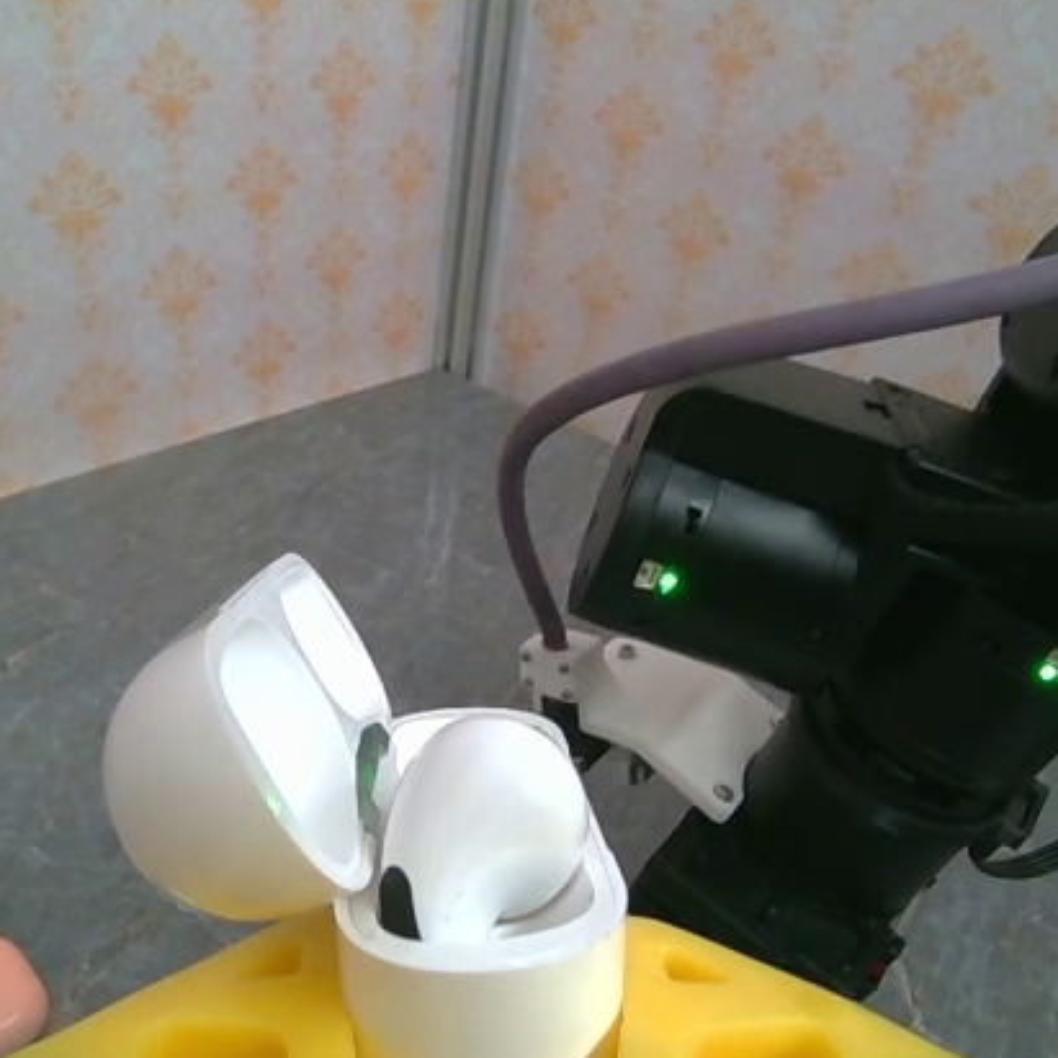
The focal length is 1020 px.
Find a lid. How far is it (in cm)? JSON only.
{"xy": [232, 742], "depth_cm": 6.2}
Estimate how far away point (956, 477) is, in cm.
20.0
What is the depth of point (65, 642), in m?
0.508
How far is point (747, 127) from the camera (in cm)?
69.0
